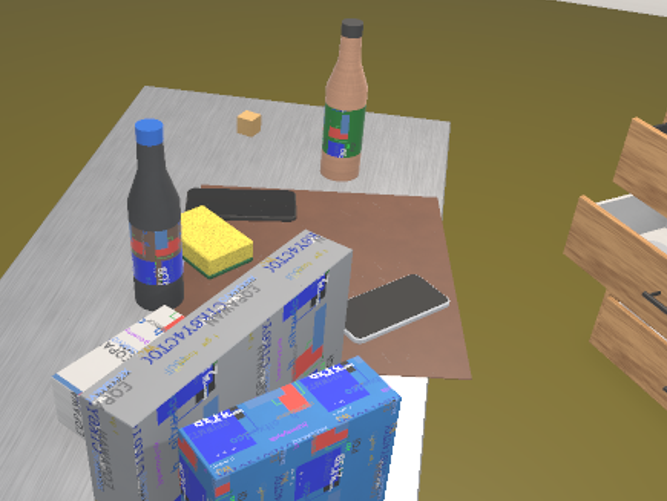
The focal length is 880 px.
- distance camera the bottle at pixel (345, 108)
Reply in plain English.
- 127.5 cm or so.
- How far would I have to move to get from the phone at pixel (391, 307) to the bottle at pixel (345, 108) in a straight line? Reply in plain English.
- About 33.9 cm apart.
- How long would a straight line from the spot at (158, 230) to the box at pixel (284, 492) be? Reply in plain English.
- Somewhere around 43.2 cm.
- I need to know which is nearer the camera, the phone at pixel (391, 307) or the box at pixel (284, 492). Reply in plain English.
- Pretty sure it's the box.
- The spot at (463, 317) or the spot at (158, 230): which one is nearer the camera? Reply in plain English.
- The spot at (158, 230) sits closer.
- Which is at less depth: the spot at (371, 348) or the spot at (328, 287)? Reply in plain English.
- Pretty sure it's the spot at (328, 287).
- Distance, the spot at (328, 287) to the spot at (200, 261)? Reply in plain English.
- 34.1 cm or so.
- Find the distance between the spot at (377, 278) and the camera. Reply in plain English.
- Estimated at 114.2 cm.
